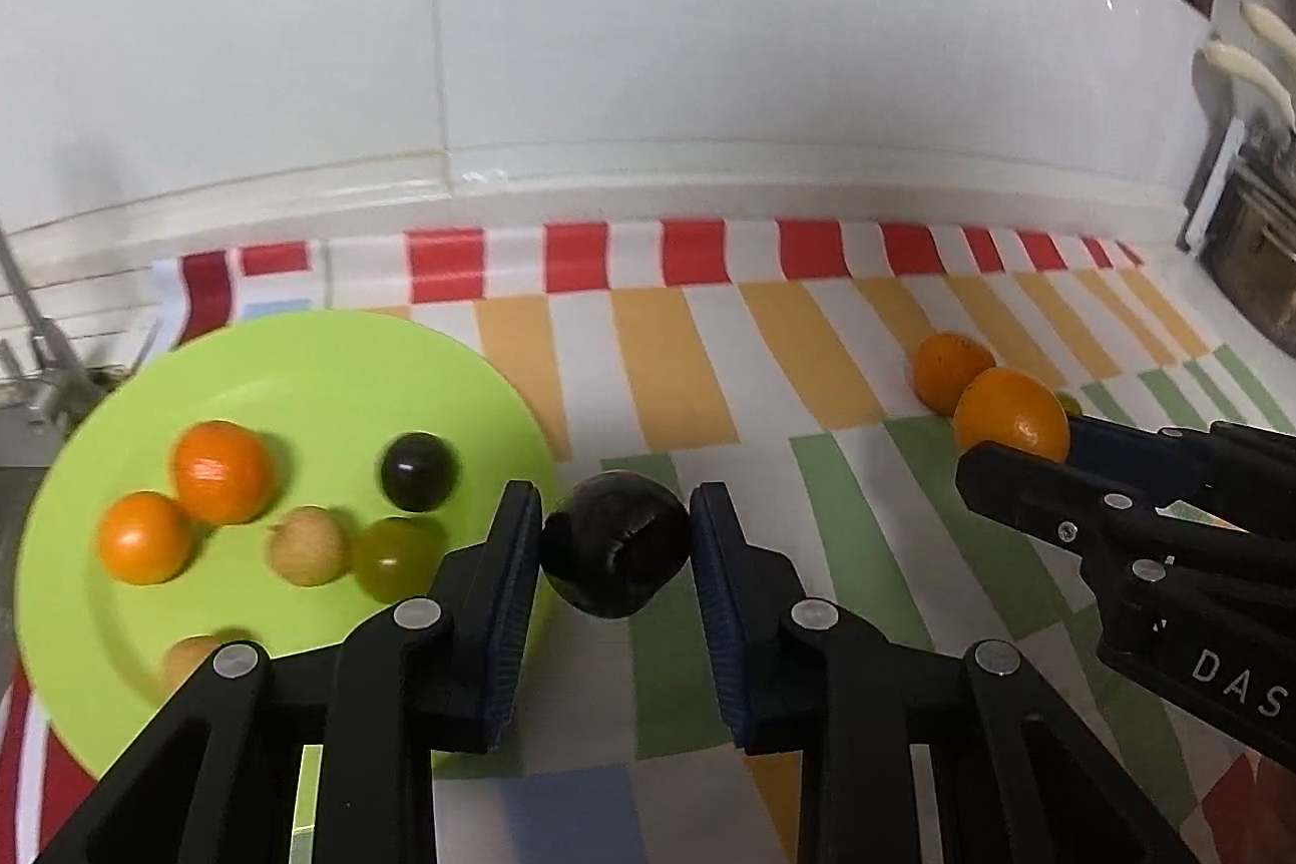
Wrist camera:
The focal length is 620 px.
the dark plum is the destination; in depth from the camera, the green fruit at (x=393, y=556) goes closer
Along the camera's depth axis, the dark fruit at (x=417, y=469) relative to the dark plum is farther.
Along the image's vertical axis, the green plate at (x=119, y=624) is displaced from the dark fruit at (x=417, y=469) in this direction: down.
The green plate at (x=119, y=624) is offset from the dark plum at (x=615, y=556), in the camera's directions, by 17.6cm left, 6.0cm down and 3.9cm forward.
